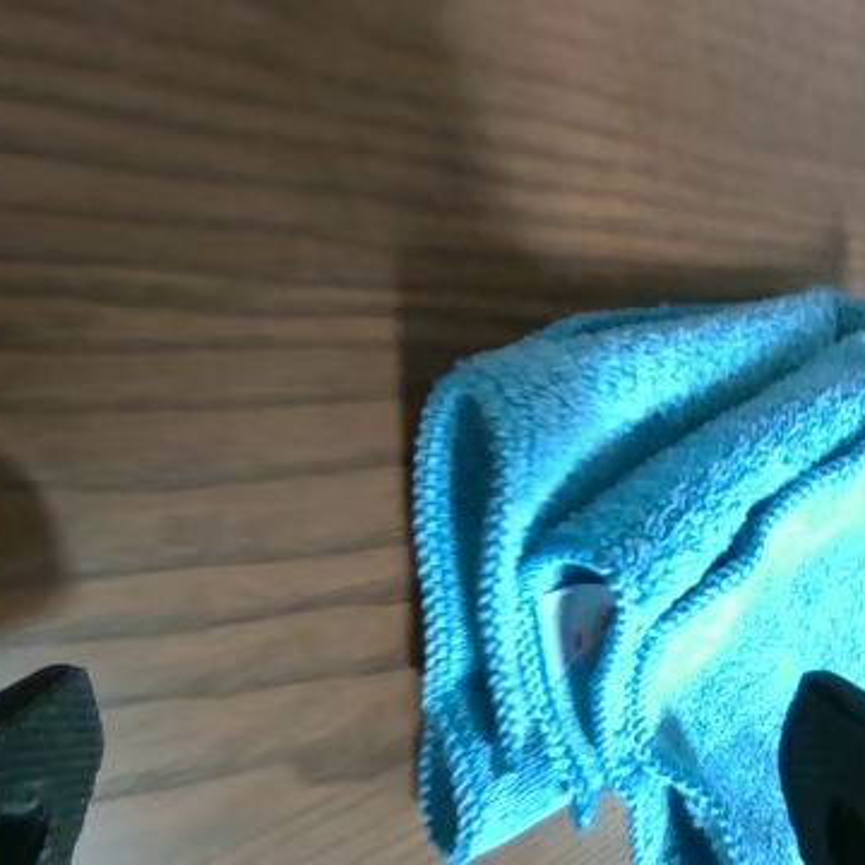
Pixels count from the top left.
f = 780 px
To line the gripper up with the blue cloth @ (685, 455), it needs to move 0.05 metres to the right.
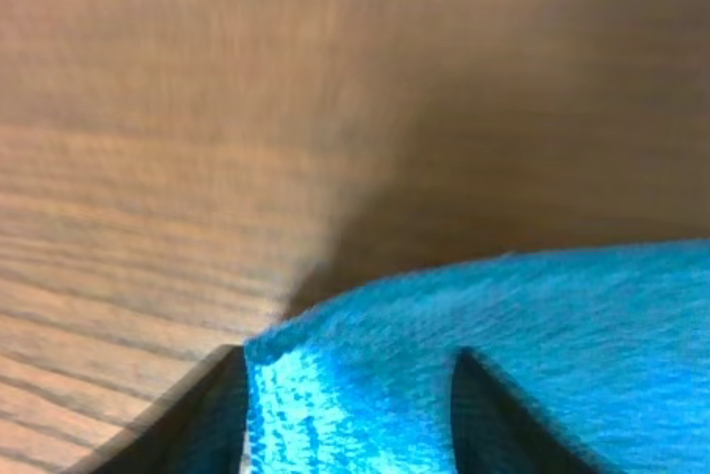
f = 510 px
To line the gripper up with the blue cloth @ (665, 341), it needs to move 0.07 metres to the right.
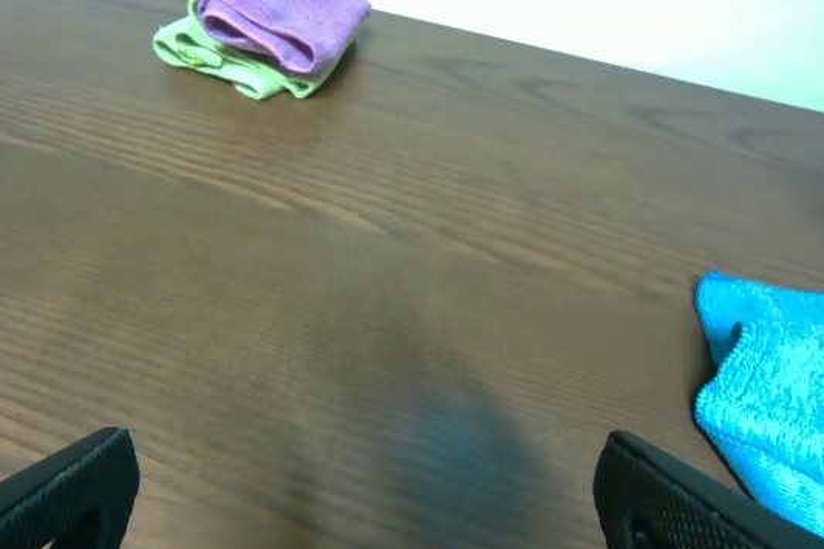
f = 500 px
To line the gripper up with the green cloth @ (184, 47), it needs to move 0.14 metres to the left.
